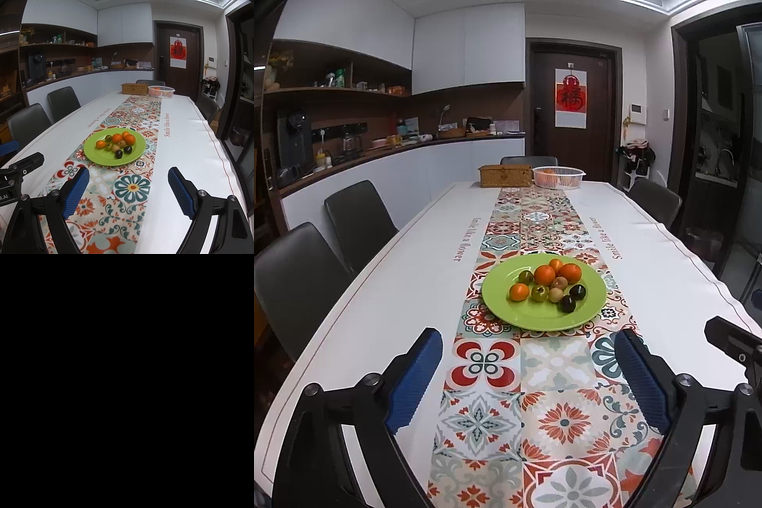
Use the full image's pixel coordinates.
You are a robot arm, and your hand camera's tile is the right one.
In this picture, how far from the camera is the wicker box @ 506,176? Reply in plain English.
Roughly 1126 mm.
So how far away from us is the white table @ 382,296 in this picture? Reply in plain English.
It's about 438 mm away.
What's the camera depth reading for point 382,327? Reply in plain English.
Somewhere near 363 mm.
